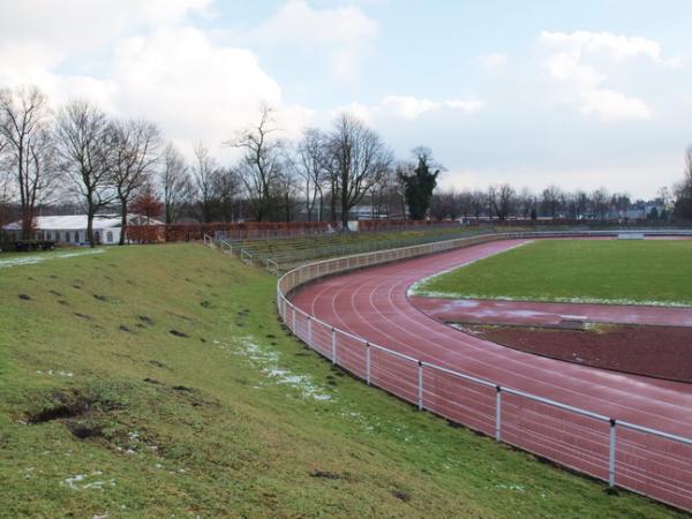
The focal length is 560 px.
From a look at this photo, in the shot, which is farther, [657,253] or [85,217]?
[85,217]

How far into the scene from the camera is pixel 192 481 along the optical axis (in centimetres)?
642

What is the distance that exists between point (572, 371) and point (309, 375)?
8.30m

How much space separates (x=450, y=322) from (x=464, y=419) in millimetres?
13339

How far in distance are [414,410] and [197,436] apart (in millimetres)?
6201

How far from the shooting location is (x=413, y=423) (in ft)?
39.0

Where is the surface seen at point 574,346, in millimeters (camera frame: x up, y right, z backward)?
(-3193, 8395, -20531)

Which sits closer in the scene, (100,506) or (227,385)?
(100,506)

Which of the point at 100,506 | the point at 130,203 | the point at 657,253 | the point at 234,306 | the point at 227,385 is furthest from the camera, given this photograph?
the point at 130,203

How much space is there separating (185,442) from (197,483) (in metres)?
1.35

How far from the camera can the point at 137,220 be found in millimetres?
71062

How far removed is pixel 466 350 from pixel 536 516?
1255 cm

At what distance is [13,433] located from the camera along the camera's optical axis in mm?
7086

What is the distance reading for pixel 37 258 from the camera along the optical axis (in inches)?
1053

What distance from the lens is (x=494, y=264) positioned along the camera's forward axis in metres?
52.1

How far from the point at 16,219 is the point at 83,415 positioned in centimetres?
6072

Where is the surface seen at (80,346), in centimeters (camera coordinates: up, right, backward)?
(-204, -622, -1311)

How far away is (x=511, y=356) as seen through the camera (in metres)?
19.3

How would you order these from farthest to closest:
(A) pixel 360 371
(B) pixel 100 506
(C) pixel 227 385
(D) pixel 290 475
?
(A) pixel 360 371
(C) pixel 227 385
(D) pixel 290 475
(B) pixel 100 506

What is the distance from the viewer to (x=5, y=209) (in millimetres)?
49906

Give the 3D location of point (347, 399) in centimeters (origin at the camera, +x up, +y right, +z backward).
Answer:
(-332, 4, -1326)

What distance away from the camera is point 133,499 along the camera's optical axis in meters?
5.72

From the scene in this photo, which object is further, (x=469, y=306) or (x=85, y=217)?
(x=85, y=217)
